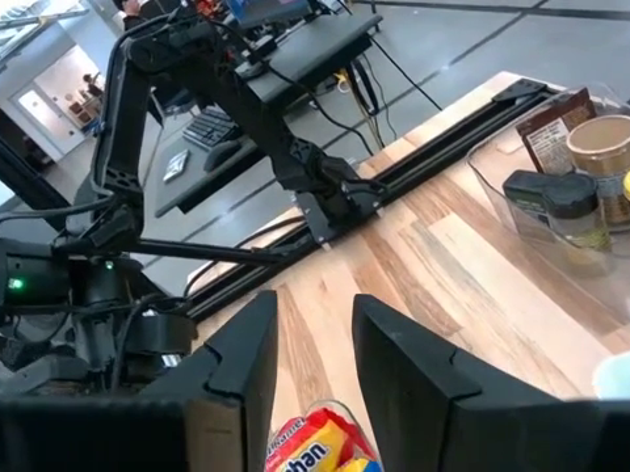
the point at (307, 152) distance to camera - 65.6 centimeters
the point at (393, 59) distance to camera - 381.1 centimeters
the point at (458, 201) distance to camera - 65.9 centimeters
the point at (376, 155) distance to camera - 87.0 centimeters
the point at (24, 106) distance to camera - 460.1 centimeters
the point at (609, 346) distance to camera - 41.1 centimeters
